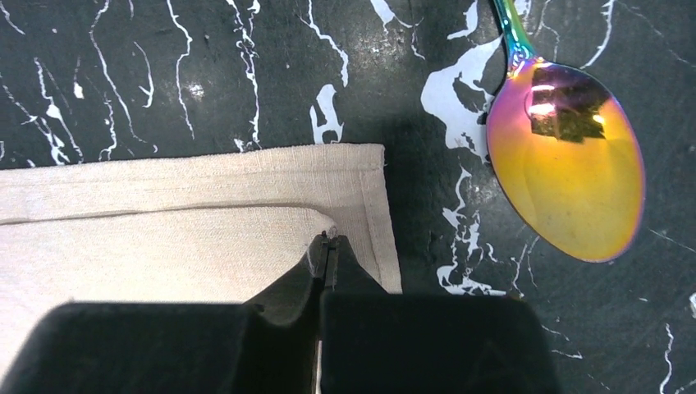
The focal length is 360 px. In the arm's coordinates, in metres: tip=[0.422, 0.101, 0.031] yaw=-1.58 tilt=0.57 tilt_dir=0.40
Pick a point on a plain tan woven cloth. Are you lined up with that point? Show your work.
Plain tan woven cloth: at (162, 229)
Spot straight below the gripper: (338, 228)
Error right in the picture ≈ -0.094 m
Error up in the picture ≈ -0.009 m
Picture right, in the arm's axes = (cos(yaw), sin(yaw)) = (cos(-1.58), sin(-1.58)) = (-0.009, -1.000)
Picture up, in the arm's axes = (-sin(yaw), cos(yaw)) = (1.000, -0.009)
Move = error right × picture right + error up × picture up = -0.094 × (-0.009, -1.000) + (-0.009) × (1.000, -0.009) = (-0.008, 0.094) m
Goal = tip + move = (0.422, 0.101) + (-0.008, 0.094) = (0.414, 0.195) m
Distance to move = √((-0.008)² + 0.094²) = 0.094 m
Lined up (within 0.02 m)? 0.094 ≥ 0.02, so no
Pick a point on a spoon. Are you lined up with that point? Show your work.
Spoon: at (566, 159)
Spot straight below the gripper: (338, 228)
Error right in the picture ≈ 0.081 m
Error up in the picture ≈ 0.042 m
Picture right, in the arm's axes = (cos(yaw), sin(yaw)) = (cos(-1.58), sin(-1.58)) = (-0.009, -1.000)
Picture up, in the arm's axes = (-sin(yaw), cos(yaw)) = (1.000, -0.009)
Move = error right × picture right + error up × picture up = 0.081 × (-0.009, -1.000) + 0.042 × (1.000, -0.009) = (0.041, -0.081) m
Goal = tip + move = (0.422, 0.101) + (0.041, -0.081) = (0.463, 0.020) m
Distance to move = √(0.041² + (-0.081)²) = 0.091 m
Lined up (within 0.02 m)? 0.091 ≥ 0.02, so no
